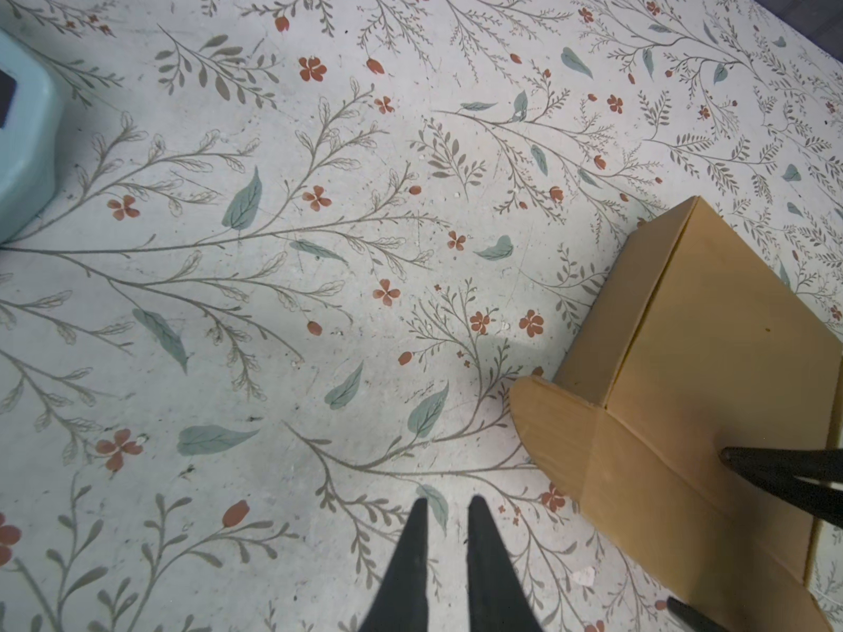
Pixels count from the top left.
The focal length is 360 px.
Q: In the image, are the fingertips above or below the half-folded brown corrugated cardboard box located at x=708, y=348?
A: below
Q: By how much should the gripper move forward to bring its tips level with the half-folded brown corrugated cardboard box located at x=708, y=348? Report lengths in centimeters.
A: 10
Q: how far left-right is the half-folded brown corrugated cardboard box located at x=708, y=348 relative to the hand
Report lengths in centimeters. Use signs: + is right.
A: +14
